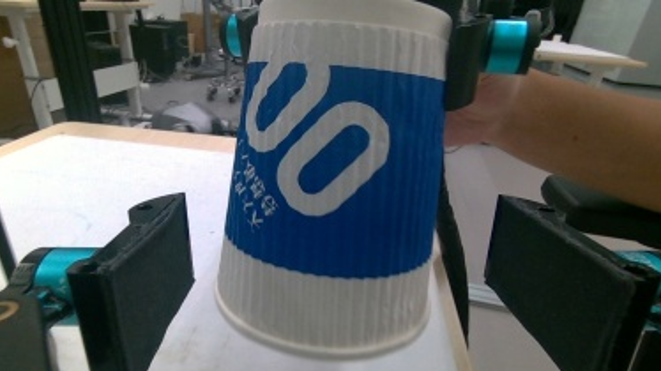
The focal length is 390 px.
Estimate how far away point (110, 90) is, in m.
2.33
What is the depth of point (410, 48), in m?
0.09
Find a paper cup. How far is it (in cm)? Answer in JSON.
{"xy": [324, 285], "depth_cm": 9.8}
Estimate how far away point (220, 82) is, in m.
3.50
